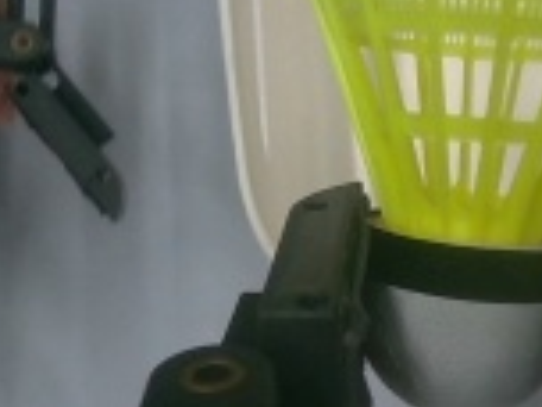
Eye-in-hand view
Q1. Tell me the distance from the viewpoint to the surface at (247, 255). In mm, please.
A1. The surface at (247, 255) sits about 302 millimetres away.

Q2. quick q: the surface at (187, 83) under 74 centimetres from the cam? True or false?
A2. true

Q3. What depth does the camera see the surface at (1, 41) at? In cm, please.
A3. Looks like 19.6 centimetres.

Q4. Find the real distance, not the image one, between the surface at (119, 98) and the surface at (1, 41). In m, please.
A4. Somewhere around 0.121 metres.

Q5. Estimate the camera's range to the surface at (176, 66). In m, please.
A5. 0.318 metres from the camera.

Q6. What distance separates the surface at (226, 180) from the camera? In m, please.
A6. Somewhere near 0.309 metres.

